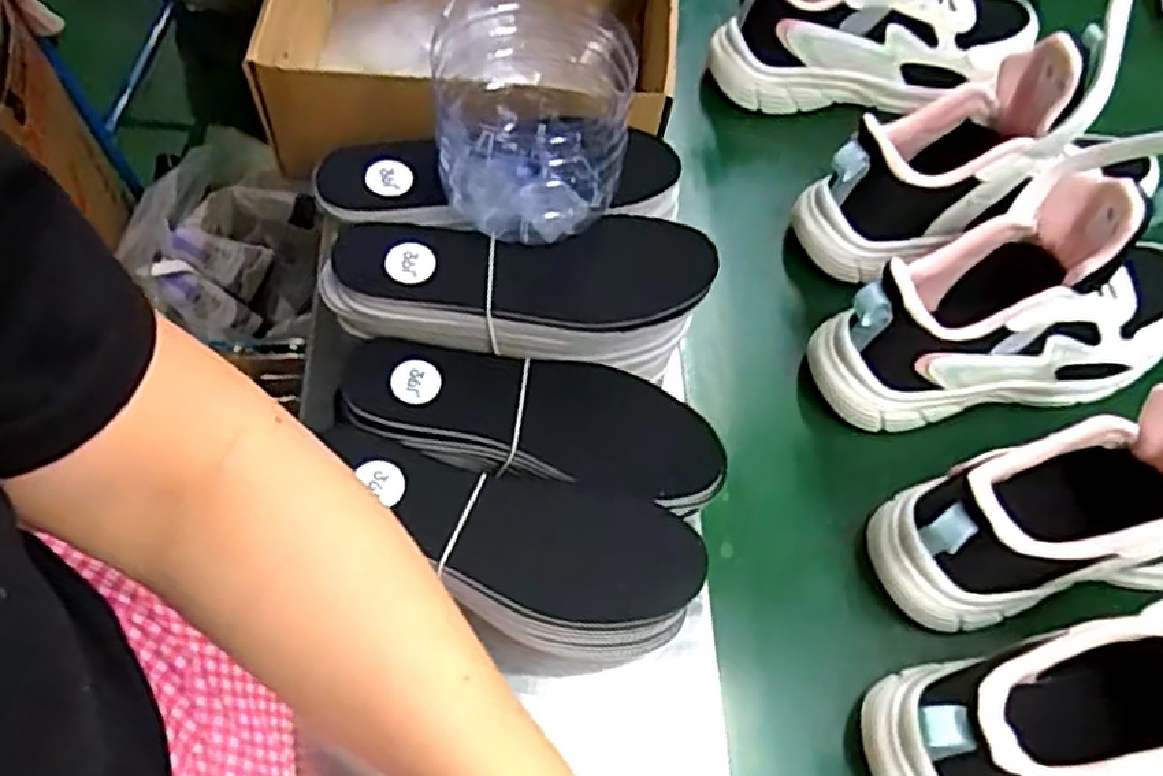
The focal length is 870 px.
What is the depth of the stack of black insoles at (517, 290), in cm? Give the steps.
Endpoints: (327, 247), (704, 301)
Physical span ≈ 22.0 cm
Span in the image = √((704 - 327)² + (301 - 247)²) = 381 px
Depth = focal length × physical span / span in the image = 870 × 22.0 / 381 = 50.2 cm
